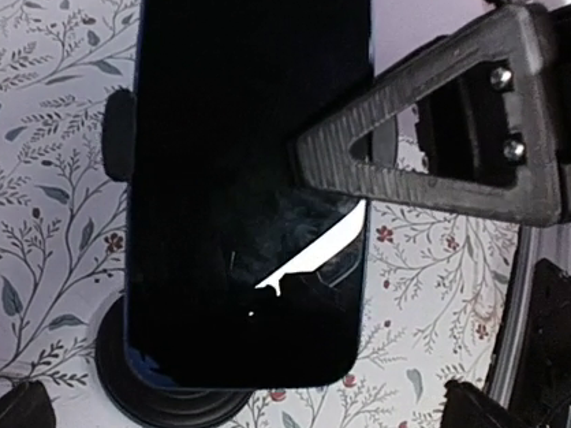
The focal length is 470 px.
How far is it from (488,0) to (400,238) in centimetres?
29.7

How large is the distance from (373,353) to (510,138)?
265 mm

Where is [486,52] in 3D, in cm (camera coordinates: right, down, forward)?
(5.8, -4.4, 11.8)

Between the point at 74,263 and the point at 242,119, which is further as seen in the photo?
the point at 74,263

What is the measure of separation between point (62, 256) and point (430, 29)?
1.385 feet

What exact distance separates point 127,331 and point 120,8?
1.605 ft

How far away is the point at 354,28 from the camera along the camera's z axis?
0.130 meters

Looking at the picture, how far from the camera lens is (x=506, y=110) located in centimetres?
12.1

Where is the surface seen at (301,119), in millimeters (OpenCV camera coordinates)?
(5, -26, 128)

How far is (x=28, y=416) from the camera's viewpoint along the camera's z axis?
0.080 metres

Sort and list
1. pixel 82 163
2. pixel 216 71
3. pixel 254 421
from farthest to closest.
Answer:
pixel 82 163
pixel 254 421
pixel 216 71

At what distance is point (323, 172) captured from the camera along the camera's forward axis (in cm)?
12.5

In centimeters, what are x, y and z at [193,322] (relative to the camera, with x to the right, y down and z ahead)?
(-2.5, 3.0, 12.6)

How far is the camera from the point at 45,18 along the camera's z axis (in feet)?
1.485

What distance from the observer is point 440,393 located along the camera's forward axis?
35.0 centimetres

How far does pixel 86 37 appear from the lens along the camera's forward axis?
1.483 feet

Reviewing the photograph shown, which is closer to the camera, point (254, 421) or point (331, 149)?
point (331, 149)

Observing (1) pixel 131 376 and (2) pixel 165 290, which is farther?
(1) pixel 131 376

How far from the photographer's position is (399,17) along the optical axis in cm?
46.7

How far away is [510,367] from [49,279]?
39.0 cm

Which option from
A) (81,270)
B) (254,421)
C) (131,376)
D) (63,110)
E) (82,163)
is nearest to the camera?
(131,376)

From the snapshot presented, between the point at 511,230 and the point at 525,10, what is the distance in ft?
1.374

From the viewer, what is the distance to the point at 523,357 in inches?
15.08
